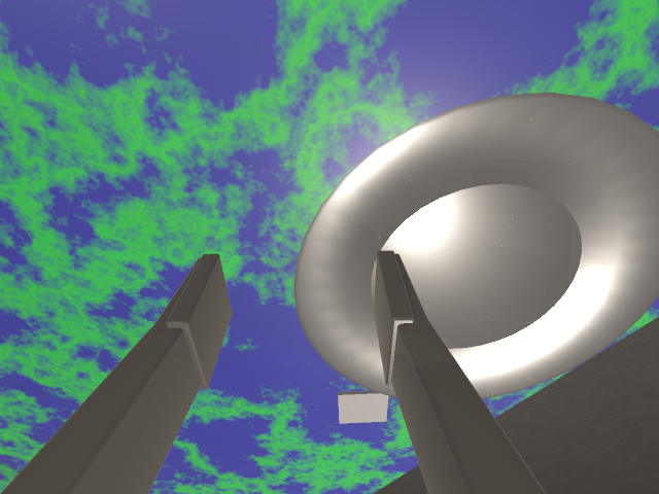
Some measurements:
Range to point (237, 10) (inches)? 6.6
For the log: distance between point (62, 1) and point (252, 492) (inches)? 19.8
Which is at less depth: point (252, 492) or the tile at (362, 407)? tile at (362, 407)
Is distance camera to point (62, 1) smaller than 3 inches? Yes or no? No
